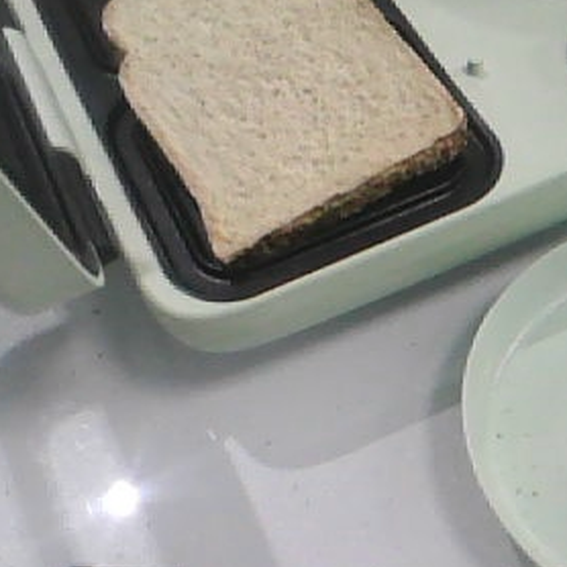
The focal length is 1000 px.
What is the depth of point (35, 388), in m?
0.412
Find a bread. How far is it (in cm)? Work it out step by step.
Position in the image: (276, 88)
Edge pixels: (157, 140), (382, 17)
Span in pixels = sqrt((382 - 157)**2 + (140 - 17)**2) = 256 px
True span ~ 10.3 cm
Distance from the camera = focal length * true span / span in pixels = 1000 * 10.3 / 256 = 40.2 cm
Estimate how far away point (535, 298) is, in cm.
40.6
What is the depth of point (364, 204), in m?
0.370
